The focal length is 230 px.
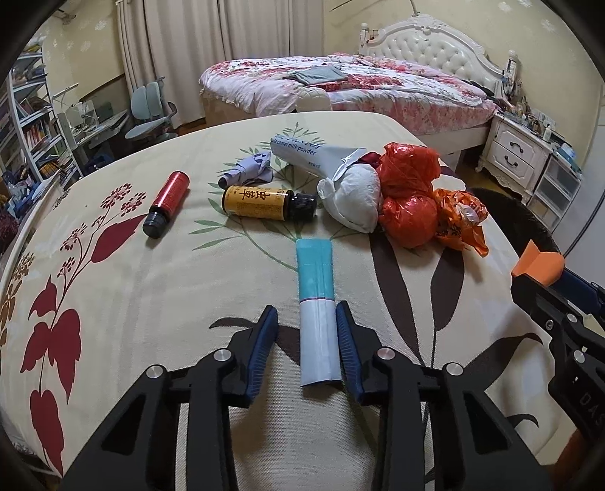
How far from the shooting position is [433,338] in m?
0.113

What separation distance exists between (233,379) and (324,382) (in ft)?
0.155

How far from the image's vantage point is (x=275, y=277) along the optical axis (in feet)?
0.471

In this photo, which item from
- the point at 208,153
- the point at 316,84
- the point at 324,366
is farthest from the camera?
the point at 316,84

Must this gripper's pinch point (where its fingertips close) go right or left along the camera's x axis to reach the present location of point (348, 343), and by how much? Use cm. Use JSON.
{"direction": "right", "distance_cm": 1.8}

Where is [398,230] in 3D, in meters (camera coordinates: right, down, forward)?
(0.061, -0.015, 0.140)

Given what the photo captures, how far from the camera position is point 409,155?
0.443ft

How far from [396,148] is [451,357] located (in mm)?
139

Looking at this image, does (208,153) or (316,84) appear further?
(316,84)

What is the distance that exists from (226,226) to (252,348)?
0.376 ft

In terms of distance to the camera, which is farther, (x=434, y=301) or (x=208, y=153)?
(x=208, y=153)

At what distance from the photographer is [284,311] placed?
12.9cm

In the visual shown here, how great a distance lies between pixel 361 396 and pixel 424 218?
11.7 cm

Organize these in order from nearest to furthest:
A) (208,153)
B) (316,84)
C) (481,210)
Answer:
(481,210) → (208,153) → (316,84)

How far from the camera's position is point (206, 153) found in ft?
0.894

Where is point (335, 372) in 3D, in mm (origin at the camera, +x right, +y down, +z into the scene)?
(15, 55, 98)

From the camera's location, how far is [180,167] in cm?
25.5

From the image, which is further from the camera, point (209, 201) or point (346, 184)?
point (209, 201)

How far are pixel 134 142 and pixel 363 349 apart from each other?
2885mm

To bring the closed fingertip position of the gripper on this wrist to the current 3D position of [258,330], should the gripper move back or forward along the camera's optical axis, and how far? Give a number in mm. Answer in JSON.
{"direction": "back", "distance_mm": 33}

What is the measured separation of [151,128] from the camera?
154.1cm

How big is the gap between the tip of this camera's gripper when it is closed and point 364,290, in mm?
39

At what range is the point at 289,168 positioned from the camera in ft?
0.749

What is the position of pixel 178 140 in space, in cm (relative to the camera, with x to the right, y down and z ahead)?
(-22.3, -20.1, 33.2)

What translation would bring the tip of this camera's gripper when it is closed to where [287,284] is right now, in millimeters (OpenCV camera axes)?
(-10, -16, 9)

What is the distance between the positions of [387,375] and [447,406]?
25mm

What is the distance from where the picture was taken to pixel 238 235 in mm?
168
